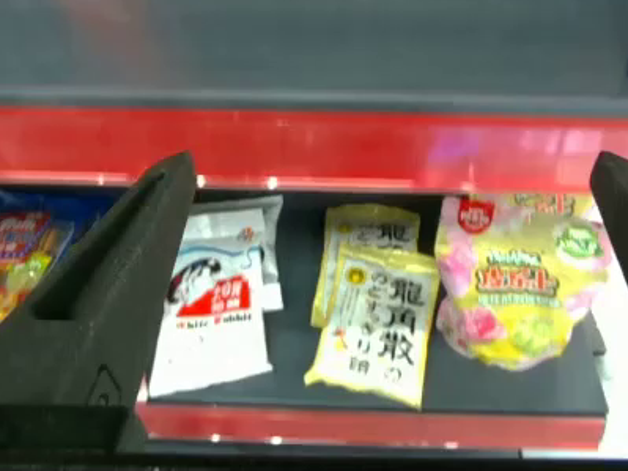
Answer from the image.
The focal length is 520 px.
I'm wondering whether the yellow packet located at (375, 334) is less wide than 23 centimetres.
yes
How long is the yellow packet located at (375, 334) in actual size? No need to be exact. Don't use digits.
eighteen centimetres
How far off is the white packet located at (211, 342) from the yellow packet located at (375, 334)? No need to be exact. Don't use digits.
nineteen centimetres
